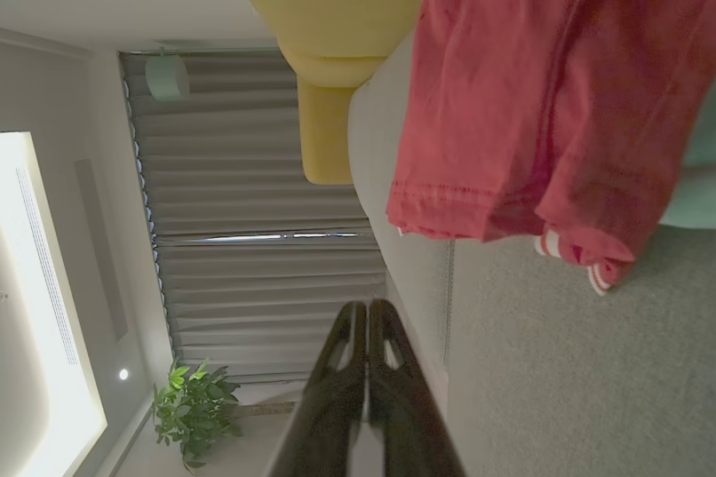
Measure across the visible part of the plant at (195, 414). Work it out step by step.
True size: about 60.6 cm
Edges: (154, 419), (233, 410)
Apparent size = sqrt((233 - 154)^2 + (419 - 410)^2) = 80 px
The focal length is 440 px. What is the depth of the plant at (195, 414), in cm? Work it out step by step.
Depth = focal length * true size / apparent size = 440 * 60.6 / 80 = 333.3 cm
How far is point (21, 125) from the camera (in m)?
2.592
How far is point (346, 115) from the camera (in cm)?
268.5
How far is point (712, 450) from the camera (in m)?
0.130
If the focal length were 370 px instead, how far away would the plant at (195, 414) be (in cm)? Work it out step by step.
Depth = focal length * true size / apparent size = 370 * 60.6 / 80 = 280.3 cm
